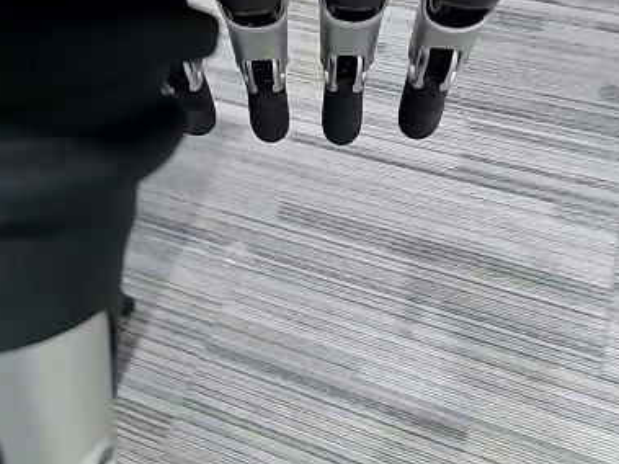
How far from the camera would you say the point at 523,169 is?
693 mm

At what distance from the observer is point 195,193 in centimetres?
72.4

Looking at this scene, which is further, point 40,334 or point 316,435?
point 316,435

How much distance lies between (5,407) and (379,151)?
0.686 metres

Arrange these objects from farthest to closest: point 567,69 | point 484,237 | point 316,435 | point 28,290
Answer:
point 567,69
point 484,237
point 316,435
point 28,290

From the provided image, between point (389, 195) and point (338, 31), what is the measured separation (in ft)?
1.839

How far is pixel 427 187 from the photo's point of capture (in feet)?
2.282

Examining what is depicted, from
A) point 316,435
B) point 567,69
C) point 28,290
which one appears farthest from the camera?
point 567,69

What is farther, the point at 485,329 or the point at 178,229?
the point at 178,229

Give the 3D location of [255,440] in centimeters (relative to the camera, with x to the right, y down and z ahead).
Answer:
(-6.2, 23.9, 58.7)

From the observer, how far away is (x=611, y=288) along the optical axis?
2.035 feet

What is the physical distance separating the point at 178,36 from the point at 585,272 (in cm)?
66.8

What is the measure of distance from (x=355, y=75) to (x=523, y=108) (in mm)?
642

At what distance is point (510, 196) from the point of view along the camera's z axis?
2.226ft

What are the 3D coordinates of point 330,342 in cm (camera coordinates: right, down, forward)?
(2.6, 13.4, 62.5)

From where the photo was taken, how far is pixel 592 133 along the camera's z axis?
0.705 meters

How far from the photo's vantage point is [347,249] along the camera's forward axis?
0.671m

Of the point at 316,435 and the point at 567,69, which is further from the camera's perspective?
the point at 567,69

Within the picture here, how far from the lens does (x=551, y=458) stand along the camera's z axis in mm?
555

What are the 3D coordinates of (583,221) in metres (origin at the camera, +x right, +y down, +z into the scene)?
(0.345, -0.013, 0.657)

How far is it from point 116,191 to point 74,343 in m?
0.022

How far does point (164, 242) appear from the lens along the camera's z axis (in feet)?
2.289
